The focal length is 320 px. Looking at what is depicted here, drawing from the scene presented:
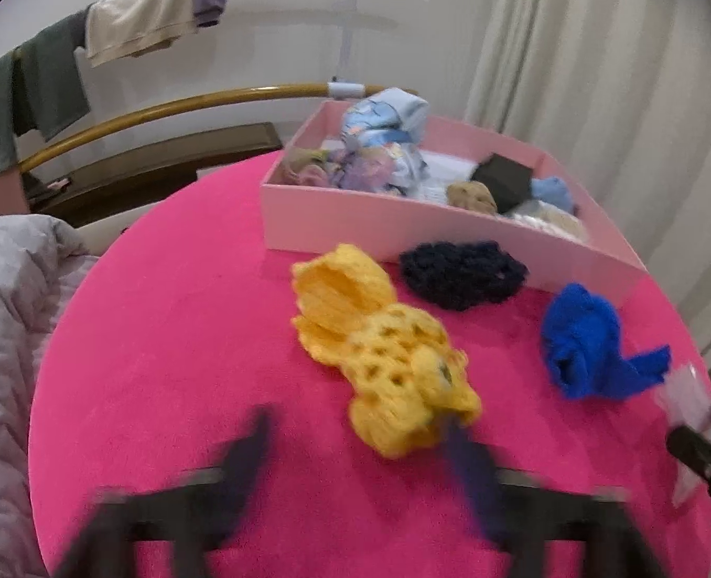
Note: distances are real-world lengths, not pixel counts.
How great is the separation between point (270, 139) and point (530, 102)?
1.048 metres

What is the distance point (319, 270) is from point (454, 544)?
0.128 m

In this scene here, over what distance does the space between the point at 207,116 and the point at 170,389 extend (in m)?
1.381

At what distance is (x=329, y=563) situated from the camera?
0.088 metres

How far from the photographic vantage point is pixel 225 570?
8.0 centimetres

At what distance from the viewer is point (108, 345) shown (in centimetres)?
14.3

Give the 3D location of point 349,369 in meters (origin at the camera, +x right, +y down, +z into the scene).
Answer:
(-0.002, 0.029, 0.117)

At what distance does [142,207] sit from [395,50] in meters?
1.238

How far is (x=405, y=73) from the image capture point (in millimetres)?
1291

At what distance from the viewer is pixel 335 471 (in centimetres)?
11.5

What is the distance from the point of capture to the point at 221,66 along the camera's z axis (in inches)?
40.04

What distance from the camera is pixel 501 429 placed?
0.438 ft

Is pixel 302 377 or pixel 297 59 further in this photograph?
pixel 297 59

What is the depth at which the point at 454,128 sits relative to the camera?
34.5 centimetres

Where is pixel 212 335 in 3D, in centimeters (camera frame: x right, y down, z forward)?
(-7.4, 2.2, 15.6)

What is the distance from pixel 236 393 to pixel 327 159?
0.170m

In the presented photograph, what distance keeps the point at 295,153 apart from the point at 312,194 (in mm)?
70

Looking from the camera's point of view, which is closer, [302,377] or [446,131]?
[302,377]

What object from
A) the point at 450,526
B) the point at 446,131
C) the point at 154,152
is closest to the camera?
the point at 450,526

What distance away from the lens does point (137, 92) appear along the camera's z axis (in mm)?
928

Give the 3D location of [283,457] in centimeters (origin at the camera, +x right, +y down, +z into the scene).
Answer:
(-2.9, 6.7, 11.7)

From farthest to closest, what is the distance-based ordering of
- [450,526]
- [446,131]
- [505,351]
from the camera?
[446,131] > [505,351] > [450,526]

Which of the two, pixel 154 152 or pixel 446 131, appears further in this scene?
pixel 154 152
